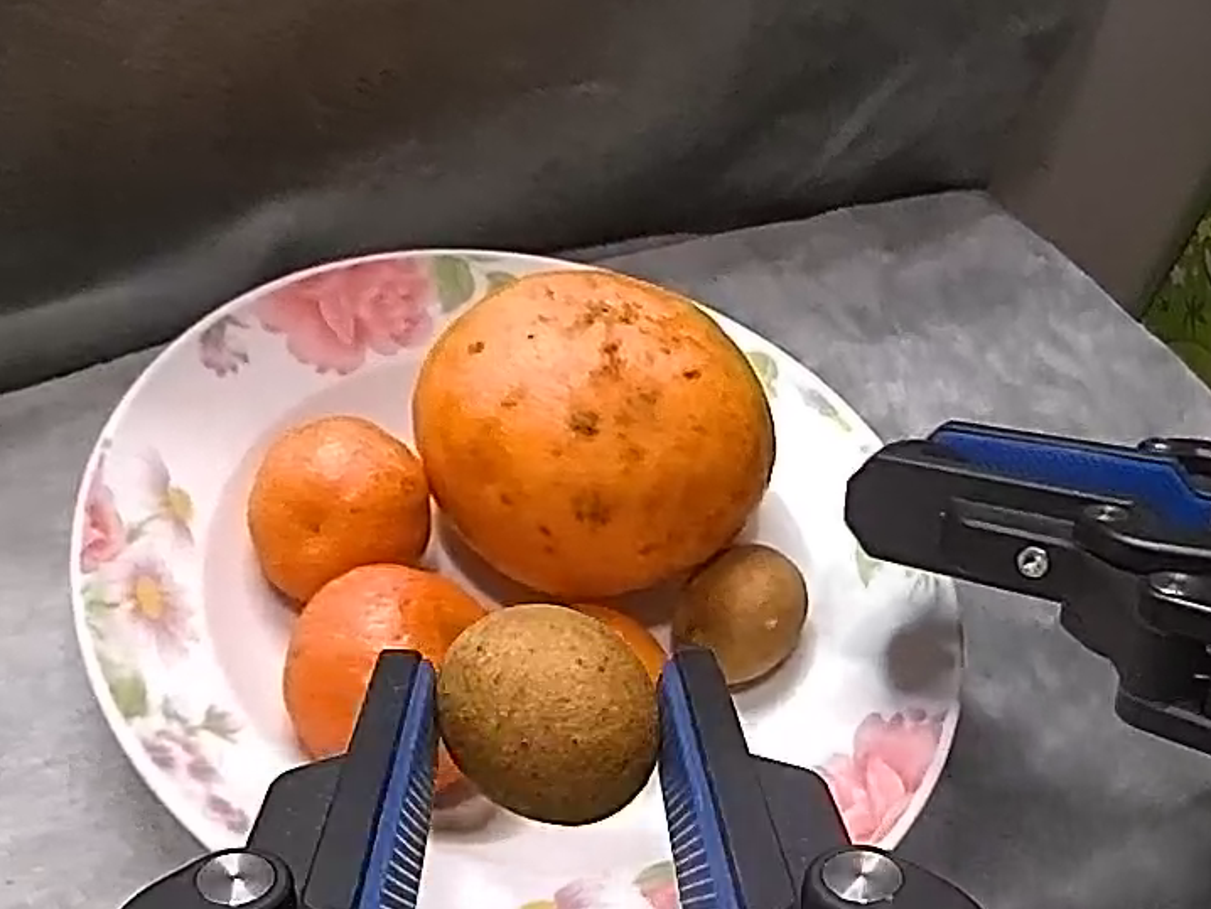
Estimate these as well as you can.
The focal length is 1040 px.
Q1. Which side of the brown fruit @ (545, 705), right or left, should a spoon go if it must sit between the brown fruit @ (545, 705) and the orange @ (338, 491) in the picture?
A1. left

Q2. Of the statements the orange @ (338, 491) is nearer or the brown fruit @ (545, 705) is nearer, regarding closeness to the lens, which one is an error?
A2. the orange is nearer

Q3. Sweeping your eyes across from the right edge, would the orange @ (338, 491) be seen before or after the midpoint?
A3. after

